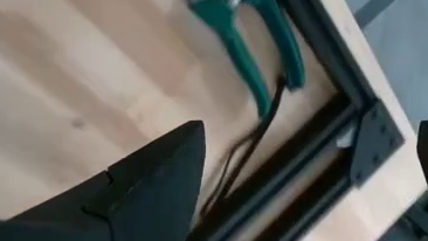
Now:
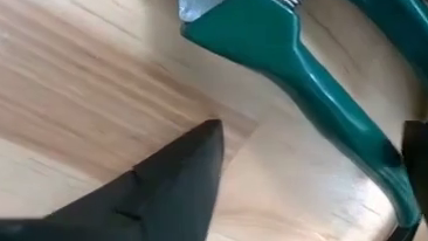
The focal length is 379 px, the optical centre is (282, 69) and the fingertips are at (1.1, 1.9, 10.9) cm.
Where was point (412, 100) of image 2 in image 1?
[277, 64]
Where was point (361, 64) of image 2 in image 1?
[257, 42]
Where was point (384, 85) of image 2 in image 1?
[266, 54]
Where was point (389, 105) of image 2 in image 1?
[267, 64]
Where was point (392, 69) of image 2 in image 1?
[270, 48]
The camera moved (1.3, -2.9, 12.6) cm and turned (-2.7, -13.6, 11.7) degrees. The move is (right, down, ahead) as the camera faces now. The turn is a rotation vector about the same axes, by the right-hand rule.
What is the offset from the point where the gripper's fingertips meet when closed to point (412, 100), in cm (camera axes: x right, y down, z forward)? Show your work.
Same point in image 1: (277, 64)
Lens distortion: small
Without the rotation = (277, 64) rotated by (2.7, 13.6, -11.7) degrees = (365, 38)
Disparity in y = 38 - 100 = -62 px
Pixels from centre = 38 - 69 = -31 px
Depth = (focal length * move down - pixels from centre * move ahead) / disparity = (379 * (-2.9) - (-31) * 12.6) / (-62) = (-1099.1 - (-390.6)) / (-62) = -708.5 / (-62) = 11.4 cm
Right of the camera = (x - centre x) * depth / focal length = (412 - 282) * 11.4 / 379 = 3.9 cm
Down from the camera = (y - centre y) * depth / focal length = (100 - 69) * 11.4 / 379 = 0.9 cm
Offset = (right, down, depth) - fingertips = (3.9, 0.9, 11.4) - (1.1, 1.9, 10.9) = (2.8, -1.0, 0.5) cm
Between the fingers? maybe
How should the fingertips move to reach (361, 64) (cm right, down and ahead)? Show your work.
Same point in image 1: (257, 42)
Lens distortion: small
Without the rotation = (257, 42) rotated by (2.7, 13.6, -11.7) degrees = (340, 20)
Disparity in y = 20 - 64 = -44 px
Pixels from centre = 20 - 69 = -49 px
Depth = (focal length * move down - pixels from centre * move ahead) / disparity = (379 * (-2.9) - (-49) * 12.6) / (-44) = (-1099.1 - (-617.4)) / (-44) = -481.7 / (-44) = 10.9 cm
Right of the camera = (x - centre x) * depth / focal length = (361 - 282) * 10.9 / 379 = 2.3 cm
Down from the camera = (y - centre y) * depth / focal length = (64 - 69) * 10.9 / 379 = -0.1 cm
Offset = (right, down, depth) - fingertips = (2.3, -0.1, 10.9) - (1.1, 1.9, 10.9) = (1.2, -2.0, 0.0) cm
Between the fingers? no
